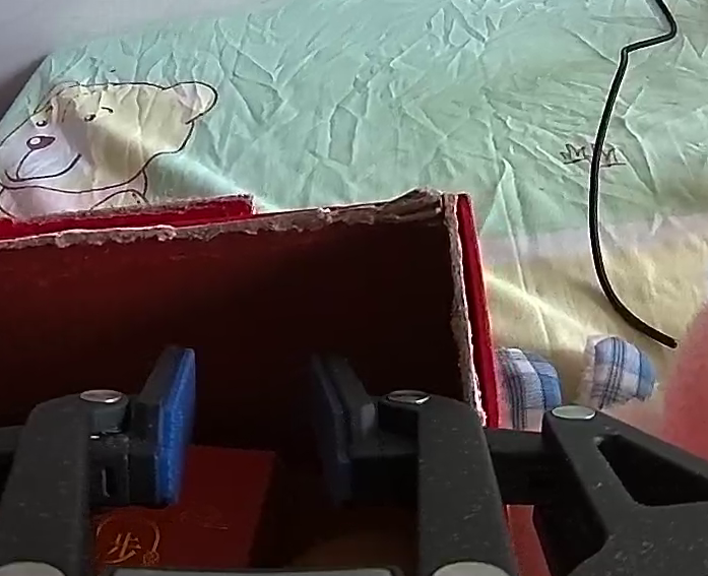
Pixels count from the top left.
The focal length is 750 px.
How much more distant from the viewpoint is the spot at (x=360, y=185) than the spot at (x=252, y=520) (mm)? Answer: 174
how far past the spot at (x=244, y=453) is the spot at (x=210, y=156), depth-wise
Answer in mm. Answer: 192
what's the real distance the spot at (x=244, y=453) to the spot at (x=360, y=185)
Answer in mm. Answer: 192
